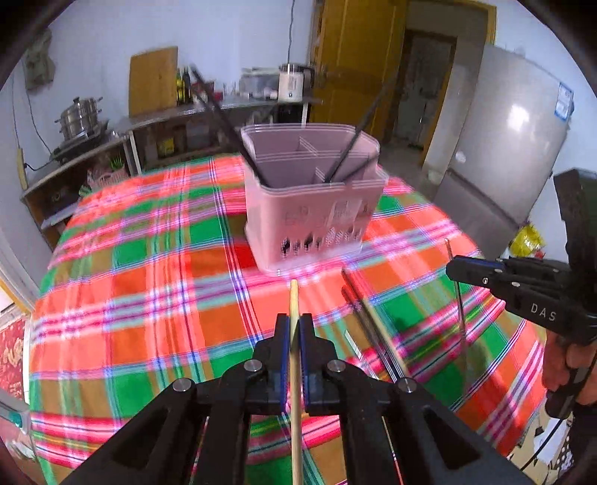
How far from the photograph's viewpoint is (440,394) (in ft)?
0.580

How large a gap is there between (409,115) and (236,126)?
3063mm

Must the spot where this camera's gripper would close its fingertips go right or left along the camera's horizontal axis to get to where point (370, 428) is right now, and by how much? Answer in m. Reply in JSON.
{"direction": "right", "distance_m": 0.021}

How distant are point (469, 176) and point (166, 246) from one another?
1224 mm

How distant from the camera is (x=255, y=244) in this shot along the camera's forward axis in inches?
11.06

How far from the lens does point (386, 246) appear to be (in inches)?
12.52

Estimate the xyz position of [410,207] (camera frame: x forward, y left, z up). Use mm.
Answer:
(394, -220, 103)

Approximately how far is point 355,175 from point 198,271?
221mm

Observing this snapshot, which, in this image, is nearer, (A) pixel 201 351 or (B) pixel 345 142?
(A) pixel 201 351

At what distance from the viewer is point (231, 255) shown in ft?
0.903

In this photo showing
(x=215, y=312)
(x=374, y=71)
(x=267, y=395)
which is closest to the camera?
(x=267, y=395)

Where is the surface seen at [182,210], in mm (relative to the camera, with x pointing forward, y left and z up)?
(318, 175, 78)

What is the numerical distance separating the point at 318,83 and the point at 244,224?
141.5cm

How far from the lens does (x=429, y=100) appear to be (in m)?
2.663

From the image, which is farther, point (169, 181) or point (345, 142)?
point (169, 181)

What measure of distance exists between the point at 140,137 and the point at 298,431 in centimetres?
152.9

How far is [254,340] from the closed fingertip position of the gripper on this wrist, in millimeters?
98

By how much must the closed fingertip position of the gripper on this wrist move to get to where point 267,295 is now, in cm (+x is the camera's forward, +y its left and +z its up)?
(11.4, 3.1, -0.3)

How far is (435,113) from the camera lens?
2058 mm

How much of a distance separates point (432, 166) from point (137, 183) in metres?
3.191

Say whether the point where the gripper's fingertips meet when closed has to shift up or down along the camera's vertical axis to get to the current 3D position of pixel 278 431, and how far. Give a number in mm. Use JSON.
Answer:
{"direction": "down", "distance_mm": 109}

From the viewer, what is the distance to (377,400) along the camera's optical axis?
0.198 feet

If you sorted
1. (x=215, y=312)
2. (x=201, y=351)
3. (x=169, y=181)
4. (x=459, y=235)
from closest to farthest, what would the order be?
(x=201, y=351), (x=215, y=312), (x=459, y=235), (x=169, y=181)

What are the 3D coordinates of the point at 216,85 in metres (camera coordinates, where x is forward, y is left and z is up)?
(1.137, 0.536, 1.180)

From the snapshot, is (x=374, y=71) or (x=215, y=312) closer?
(x=215, y=312)

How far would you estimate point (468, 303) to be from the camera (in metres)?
0.257

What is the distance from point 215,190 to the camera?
356 mm
